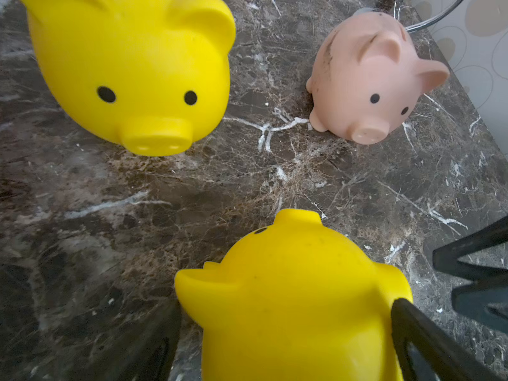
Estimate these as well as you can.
How far to the left or right of where the gripper is pointing is the pale pink piggy bank? Round it. -> right 0.07 m
How far left/right must the TCP travel to sit in line with the pig at column 133, row 62? Round it. -> left 0.07 m
Give the along-axis distance from the fingertip plane to the pig at column 133, row 62. Round it. -> 0.05 m
